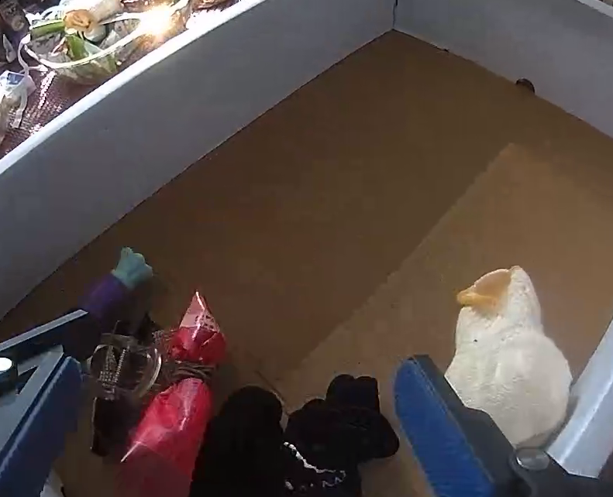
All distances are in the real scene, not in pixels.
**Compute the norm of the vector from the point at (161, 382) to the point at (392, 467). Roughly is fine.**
12 cm

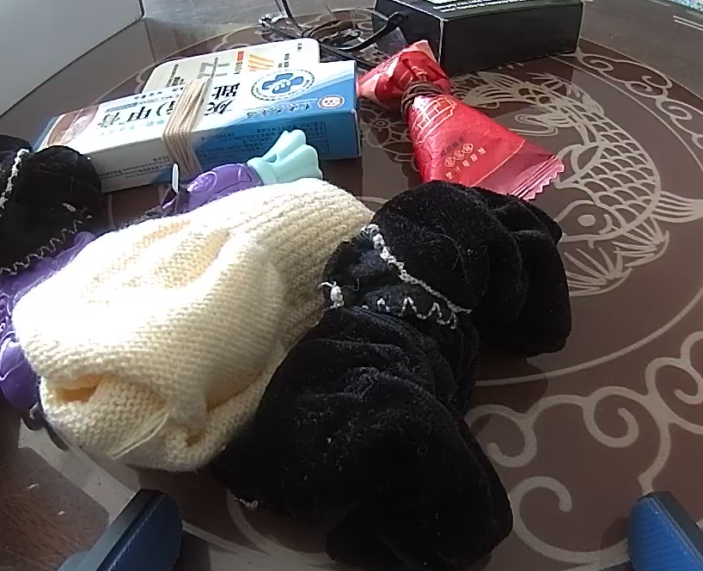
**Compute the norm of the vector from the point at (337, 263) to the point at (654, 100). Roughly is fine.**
21 cm

